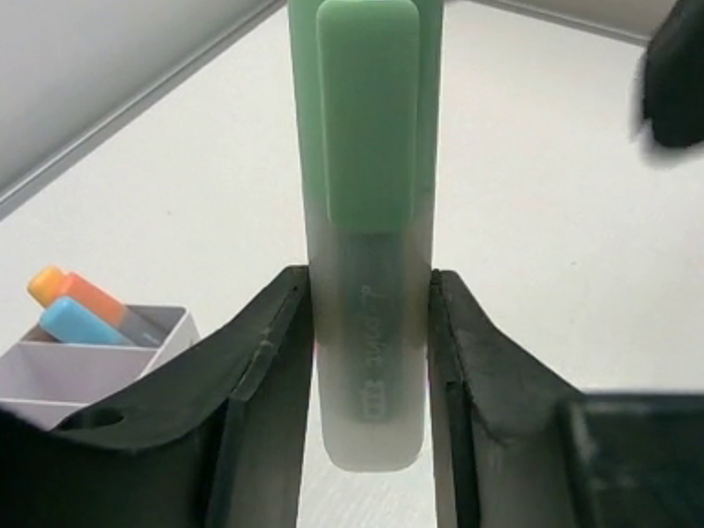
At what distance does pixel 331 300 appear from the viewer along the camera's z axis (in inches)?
5.29

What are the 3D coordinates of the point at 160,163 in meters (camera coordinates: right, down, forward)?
(-0.181, -0.096, 0.683)

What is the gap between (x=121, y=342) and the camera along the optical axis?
0.461 m

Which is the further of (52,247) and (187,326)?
(52,247)

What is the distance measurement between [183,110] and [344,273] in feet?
2.130

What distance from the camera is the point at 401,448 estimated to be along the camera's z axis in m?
0.156

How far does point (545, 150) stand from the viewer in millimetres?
640

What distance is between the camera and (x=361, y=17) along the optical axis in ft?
0.324

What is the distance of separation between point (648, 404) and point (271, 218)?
1.947 ft

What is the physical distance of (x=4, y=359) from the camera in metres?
0.439

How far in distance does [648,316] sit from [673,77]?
487 millimetres

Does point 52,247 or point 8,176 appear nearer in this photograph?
point 52,247

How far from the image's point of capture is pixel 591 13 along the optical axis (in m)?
0.827

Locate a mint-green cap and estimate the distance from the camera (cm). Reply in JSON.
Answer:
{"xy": [364, 123], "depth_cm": 10.9}

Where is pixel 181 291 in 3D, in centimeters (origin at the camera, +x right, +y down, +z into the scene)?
(-13.4, 2.1, 57.8)

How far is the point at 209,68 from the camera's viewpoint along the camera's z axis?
77.8cm

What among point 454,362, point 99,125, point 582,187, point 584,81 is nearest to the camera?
point 454,362

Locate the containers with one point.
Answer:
(154, 340)

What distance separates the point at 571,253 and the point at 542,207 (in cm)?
5.4
